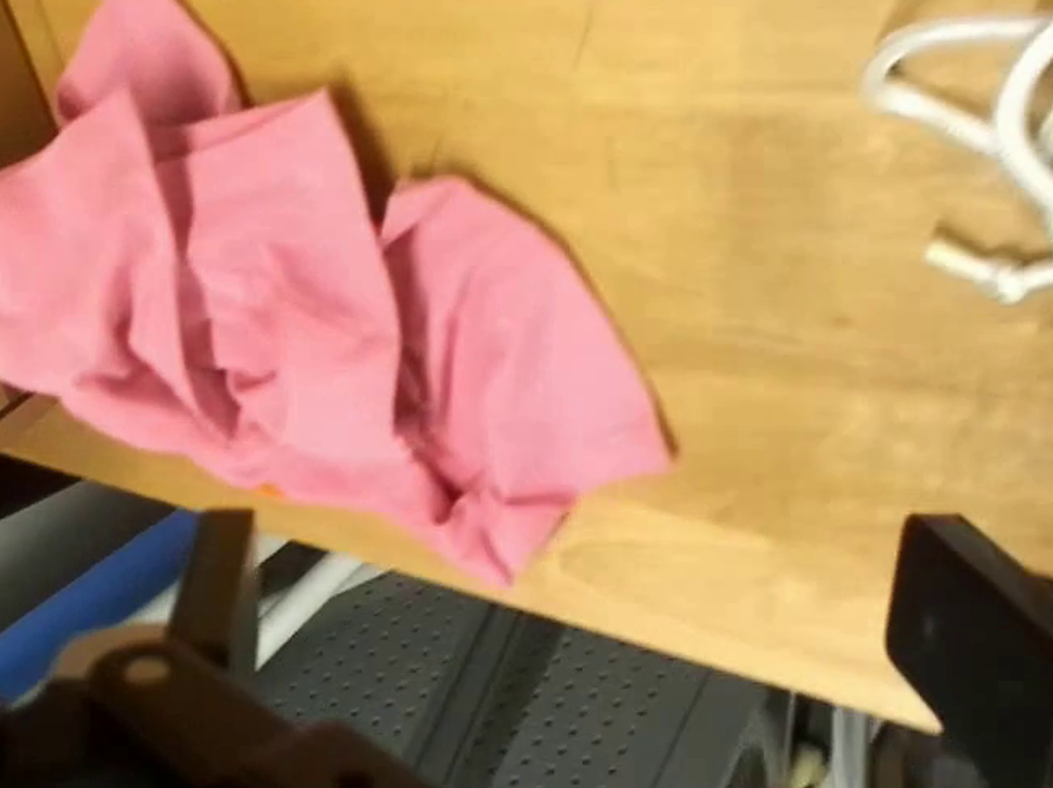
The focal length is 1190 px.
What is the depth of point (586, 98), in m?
0.357
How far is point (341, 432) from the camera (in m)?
0.424
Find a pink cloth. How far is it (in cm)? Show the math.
Location: (388, 372)
Edges: (43, 151), (568, 509)
Apparent span = sqrt((568 - 43)**2 + (509 - 151)**2) = 635 px
Real span ~ 23.0 cm
Distance from the camera = focal length * real span / apparent span = 1190 * 23.0 / 635 = 43.1 cm
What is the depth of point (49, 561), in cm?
132.4
